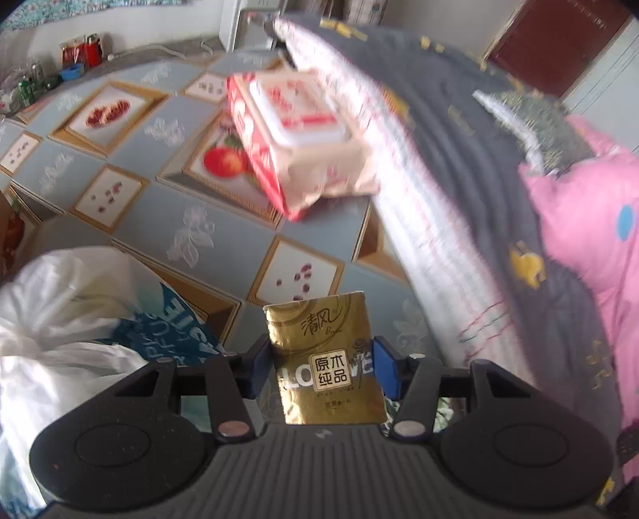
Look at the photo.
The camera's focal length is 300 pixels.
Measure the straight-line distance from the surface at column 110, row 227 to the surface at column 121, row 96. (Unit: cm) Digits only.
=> 22
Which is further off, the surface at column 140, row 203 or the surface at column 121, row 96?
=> surface at column 121, row 96
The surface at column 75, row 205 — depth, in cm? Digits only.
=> 22
